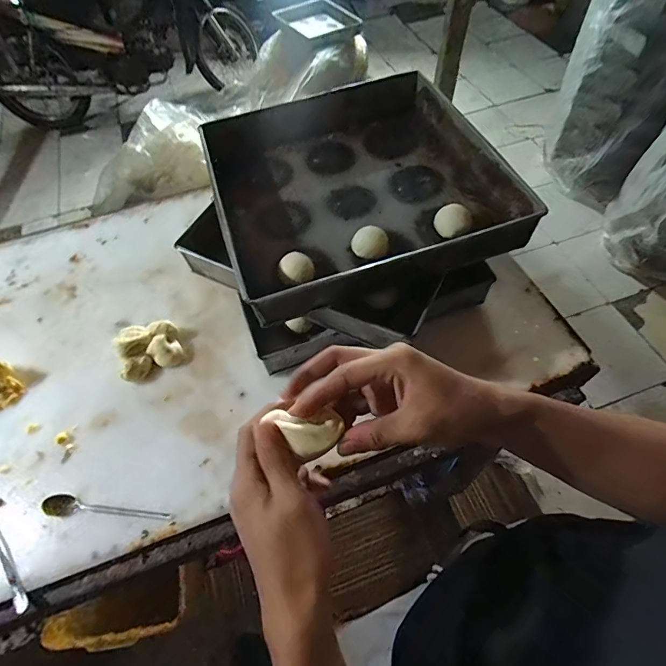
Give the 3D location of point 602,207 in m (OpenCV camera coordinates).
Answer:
(1.394, -0.650, 2.112)

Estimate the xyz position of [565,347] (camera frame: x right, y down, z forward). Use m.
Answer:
(0.384, 0.024, 0.674)

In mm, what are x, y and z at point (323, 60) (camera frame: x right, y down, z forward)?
(-59, -1605, 2404)

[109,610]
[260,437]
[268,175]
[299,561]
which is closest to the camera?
[299,561]

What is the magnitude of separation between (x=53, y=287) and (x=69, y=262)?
68 mm

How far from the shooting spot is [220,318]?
2.416ft

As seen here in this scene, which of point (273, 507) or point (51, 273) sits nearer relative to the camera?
point (273, 507)

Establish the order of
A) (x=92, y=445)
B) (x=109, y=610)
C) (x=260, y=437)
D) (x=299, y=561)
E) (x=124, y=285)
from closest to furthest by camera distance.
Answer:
(x=299, y=561) → (x=260, y=437) → (x=92, y=445) → (x=124, y=285) → (x=109, y=610)

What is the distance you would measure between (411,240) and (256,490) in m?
0.458

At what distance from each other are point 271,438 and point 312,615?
0.118m

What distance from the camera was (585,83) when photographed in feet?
6.275

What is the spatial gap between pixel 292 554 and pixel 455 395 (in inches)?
6.44

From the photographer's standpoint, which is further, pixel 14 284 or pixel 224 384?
pixel 14 284

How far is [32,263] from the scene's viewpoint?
85.5 centimetres

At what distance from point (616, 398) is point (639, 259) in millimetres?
725

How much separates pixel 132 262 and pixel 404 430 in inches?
29.36

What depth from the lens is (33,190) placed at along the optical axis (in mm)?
2290

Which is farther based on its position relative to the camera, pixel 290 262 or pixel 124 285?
pixel 124 285

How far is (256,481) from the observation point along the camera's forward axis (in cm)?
30.0

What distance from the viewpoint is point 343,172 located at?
0.725m

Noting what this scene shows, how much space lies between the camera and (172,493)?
0.604 m

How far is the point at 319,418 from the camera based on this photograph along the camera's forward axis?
0.329 metres

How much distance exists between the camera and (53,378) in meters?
0.708
